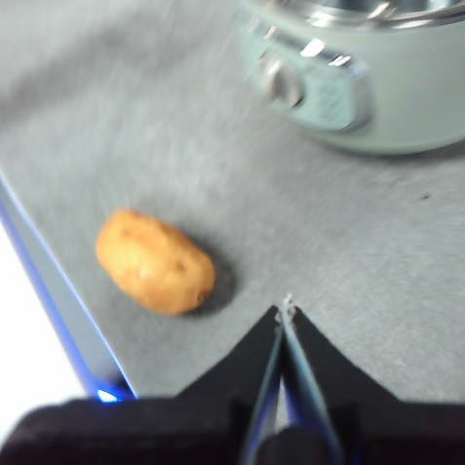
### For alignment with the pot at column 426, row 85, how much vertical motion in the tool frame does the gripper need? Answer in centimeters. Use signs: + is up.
5.7

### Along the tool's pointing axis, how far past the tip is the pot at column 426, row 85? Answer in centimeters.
17.5

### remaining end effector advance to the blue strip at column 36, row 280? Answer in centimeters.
21.2

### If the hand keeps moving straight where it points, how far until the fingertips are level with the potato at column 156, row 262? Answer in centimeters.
15.5

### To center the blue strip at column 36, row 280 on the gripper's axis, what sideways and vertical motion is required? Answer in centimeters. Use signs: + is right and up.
-20.9, -10.0

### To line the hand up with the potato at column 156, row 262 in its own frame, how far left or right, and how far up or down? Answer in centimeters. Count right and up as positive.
-8.9, -5.6

